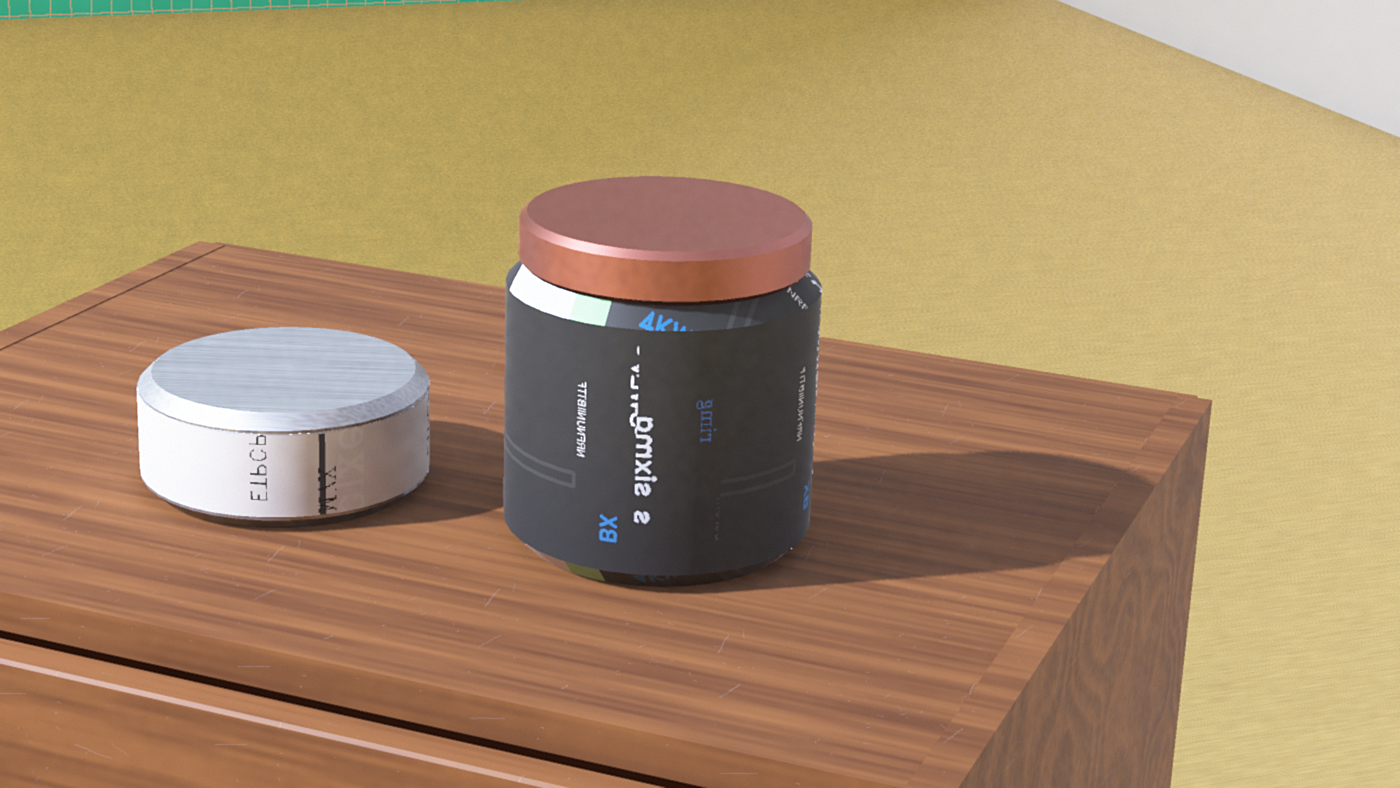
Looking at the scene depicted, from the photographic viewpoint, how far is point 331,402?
730mm

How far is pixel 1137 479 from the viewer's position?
2.595 feet

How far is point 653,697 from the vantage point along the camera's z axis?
639 mm

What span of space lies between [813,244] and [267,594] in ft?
6.72

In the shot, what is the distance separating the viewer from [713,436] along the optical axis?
0.68 metres

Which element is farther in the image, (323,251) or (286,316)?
(323,251)

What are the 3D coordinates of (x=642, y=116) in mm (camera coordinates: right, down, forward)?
(-72, -349, 3230)

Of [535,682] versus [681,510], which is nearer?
[535,682]

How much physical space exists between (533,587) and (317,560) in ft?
0.20

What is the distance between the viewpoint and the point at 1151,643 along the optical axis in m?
0.82

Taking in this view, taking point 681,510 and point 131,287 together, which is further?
point 131,287

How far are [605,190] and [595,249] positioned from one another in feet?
0.18

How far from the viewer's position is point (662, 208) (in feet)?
2.33

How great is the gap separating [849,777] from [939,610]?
101 mm

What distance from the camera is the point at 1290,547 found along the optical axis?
1973mm

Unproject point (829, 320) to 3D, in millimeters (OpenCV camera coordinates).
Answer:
(124, -71, 2469)

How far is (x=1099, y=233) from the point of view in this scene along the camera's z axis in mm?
2793
